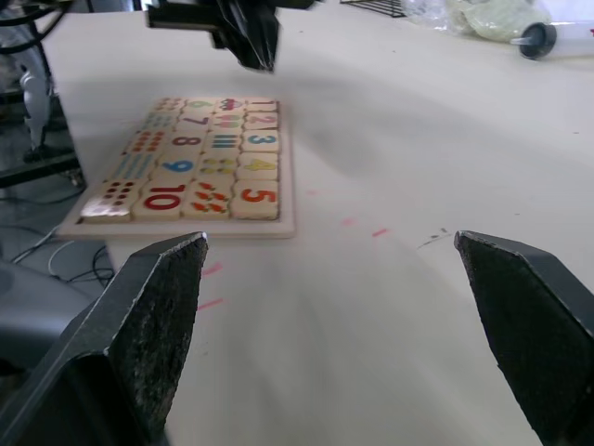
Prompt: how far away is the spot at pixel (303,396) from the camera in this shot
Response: It's roughly 136mm from the lens.

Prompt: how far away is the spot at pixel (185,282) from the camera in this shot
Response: It's roughly 84mm from the lens.

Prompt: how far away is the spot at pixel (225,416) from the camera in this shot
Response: It's roughly 128mm from the lens.

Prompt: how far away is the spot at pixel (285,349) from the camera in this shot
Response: It's roughly 150mm from the lens.

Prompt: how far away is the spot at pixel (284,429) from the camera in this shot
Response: It's roughly 126mm from the lens.

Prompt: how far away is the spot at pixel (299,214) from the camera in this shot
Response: It's roughly 221mm from the lens.

